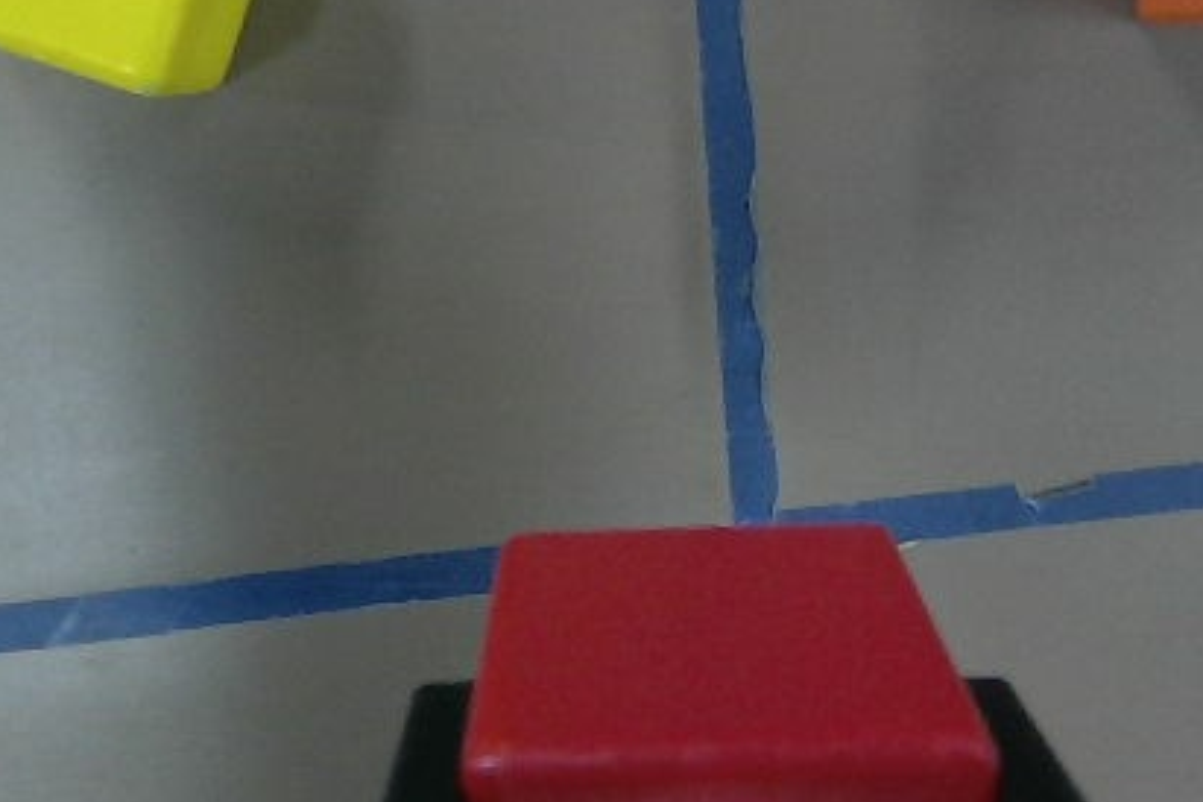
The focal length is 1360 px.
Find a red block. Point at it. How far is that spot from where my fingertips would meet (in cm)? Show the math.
Where the fingertips would meet: at (707, 755), depth ~ 16.0 cm
Red block: at (733, 759), depth ~ 12.7 cm
Ahead = object depth - fingertip depth = 12.7 - 16.0 = -3.3 cm
Right of the fingertips ~ 0.0 cm
Down from the fingertips ~ -1.2 cm
Straight-line distance = sqrt(ahead**2 + right**2 + down**2) = sqrt((-3.3)**2 + 0.0**2 + (-1.2)**2) = 3.5 cm
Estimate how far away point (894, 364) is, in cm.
27.4
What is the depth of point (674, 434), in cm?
27.3
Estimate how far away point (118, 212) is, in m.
0.261
